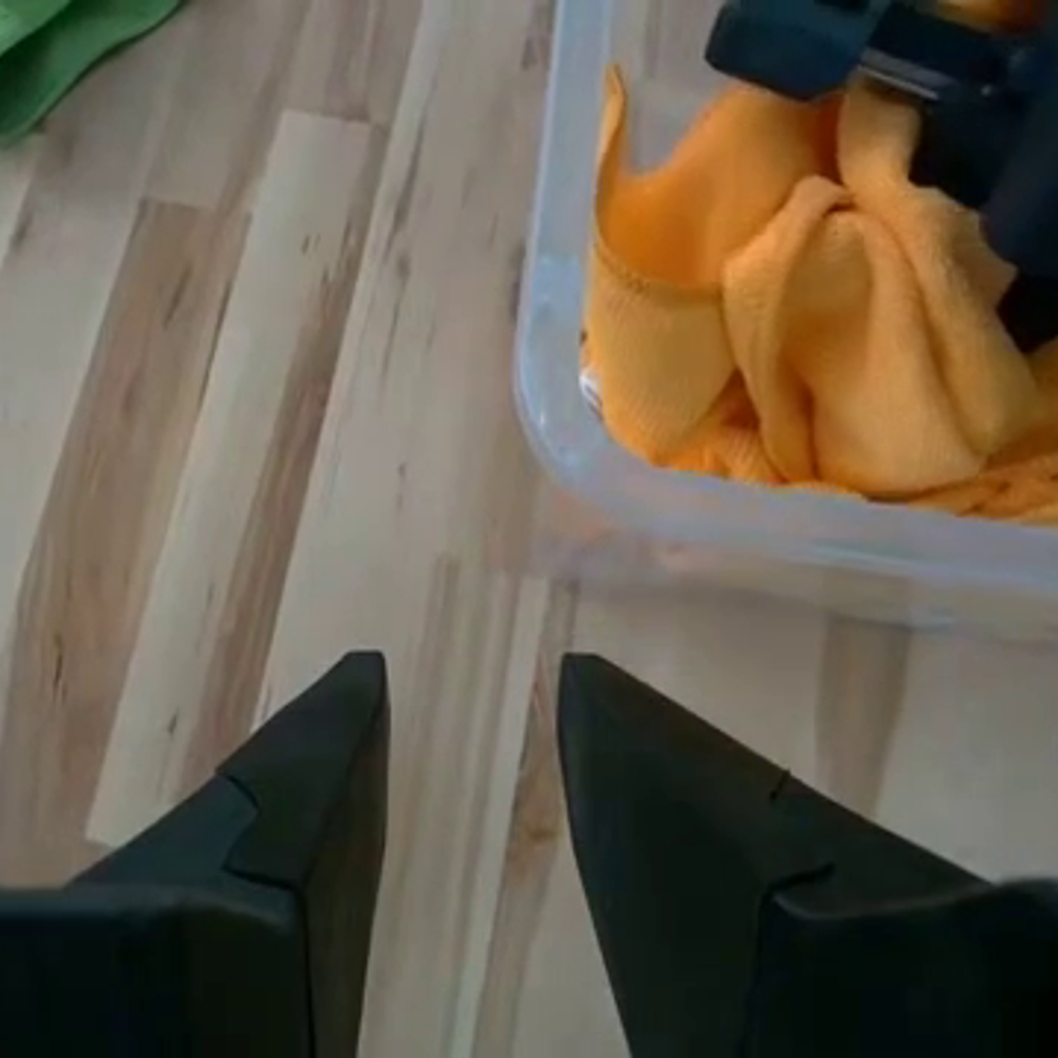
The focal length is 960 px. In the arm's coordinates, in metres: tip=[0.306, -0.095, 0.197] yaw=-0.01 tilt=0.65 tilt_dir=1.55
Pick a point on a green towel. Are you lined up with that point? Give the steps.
Green towel: pixel (1, 54)
Where the gripper would land if lowered vertically: (429, 787)
Gap right in the picture ≈ -0.162 m
Gap up in the picture ≈ 0.268 m
Picture right, in the arm's axes = (cos(yaw), sin(yaw)) = (cos(-0.01), sin(-0.01)) = (1.000, -0.010)
Picture up, in the arm's axes = (-sin(yaw), cos(yaw)) = (0.010, 1.000)
Move = gap right · picture right + gap up · picture up = -0.162 · (1.000, -0.010) + 0.268 · (0.010, 1.000) = (-0.159, 0.270) m
New position = tip + move = (0.306, -0.095) + (-0.159, 0.270) = (0.147, 0.175) m
Distance to move = √((-0.159)² + 0.270²) = 0.313 m
Lined up (within 0.02 m)? 0.313 ≥ 0.02, so no
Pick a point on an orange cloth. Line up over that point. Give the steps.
Orange cloth: pixel (844, 342)
Where the gripper would land if lowered vertically: (429, 787)
Gap right in the picture ≈ 0.103 m
Gap up in the picture ≈ 0.104 m
Picture right, in the arm's axes = (cos(yaw), sin(yaw)) = (cos(-0.01), sin(-0.01)) = (1.000, -0.010)
Picture up, in the arm's axes = (-sin(yaw), cos(yaw)) = (0.010, 1.000)
Move = gap right · picture right + gap up · picture up = 0.103 · (1.000, -0.010) + 0.104 · (0.010, 1.000) = (0.104, 0.103) m
New position = tip + move = (0.306, -0.095) + (0.104, 0.103) = (0.410, 0.008) m
Distance to move = √(0.104² + 0.103²) = 0.146 m
Lined up already (within 0.02 m)? 0.146 ≥ 0.02, so no
